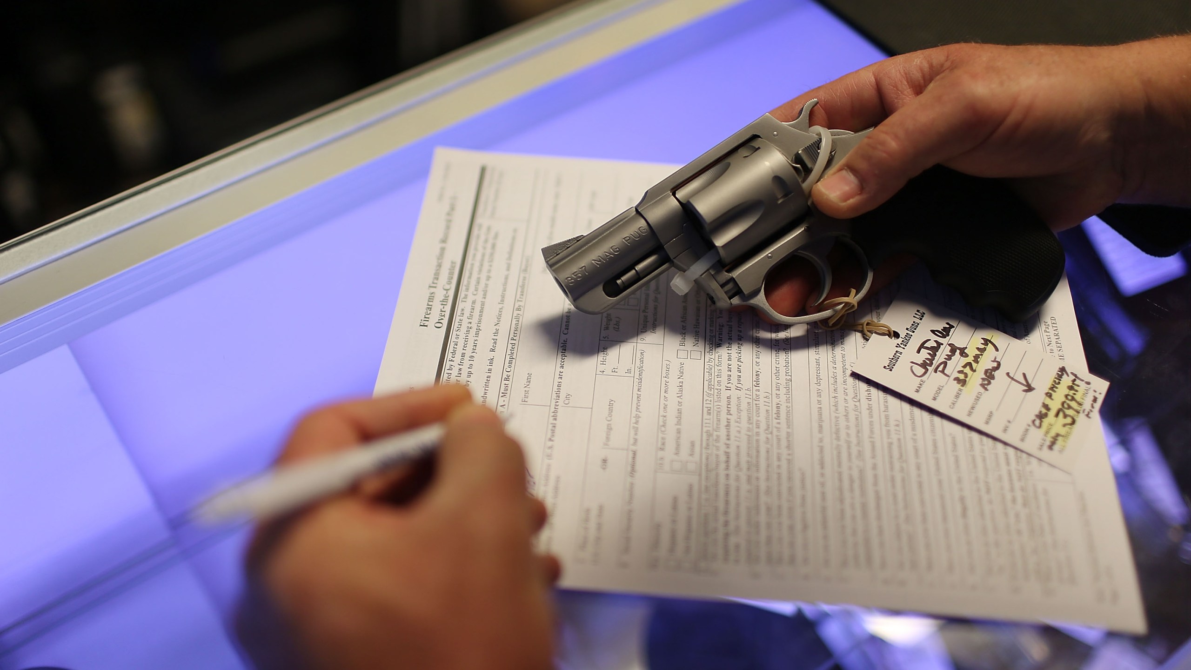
breadth of the black rubber grip: 3.9 cm
the stainless steel revolver tip-to-tip length: 17.6 cm
object width the revolver barrel: 2.5 cm
length of the firearms transaction record form: 27.7 cm
